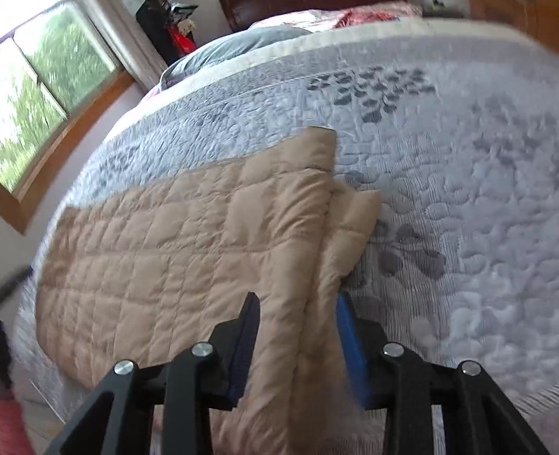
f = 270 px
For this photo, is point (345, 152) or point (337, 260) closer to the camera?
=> point (337, 260)
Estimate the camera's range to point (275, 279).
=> 16.9 cm
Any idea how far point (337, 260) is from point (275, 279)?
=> 4.2 cm
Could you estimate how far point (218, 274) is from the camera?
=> 19.4 cm
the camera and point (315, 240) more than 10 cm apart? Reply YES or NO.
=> YES
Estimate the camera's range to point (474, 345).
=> 13.6 cm
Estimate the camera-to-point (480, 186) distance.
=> 19.3 cm
